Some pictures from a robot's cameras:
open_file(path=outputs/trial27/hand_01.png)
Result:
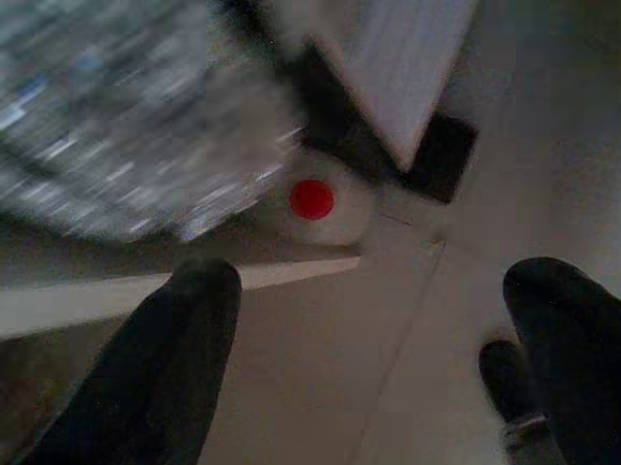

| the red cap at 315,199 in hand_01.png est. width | 51 millimeters |
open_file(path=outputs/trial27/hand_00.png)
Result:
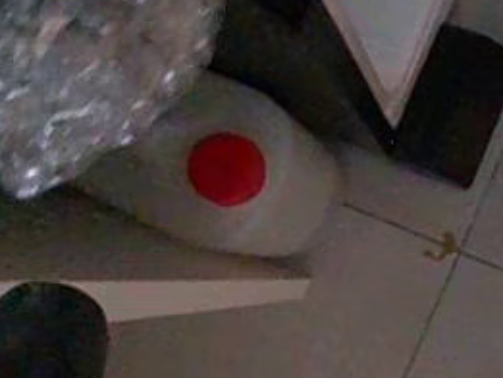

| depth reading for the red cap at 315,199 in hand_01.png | 504 millimeters |
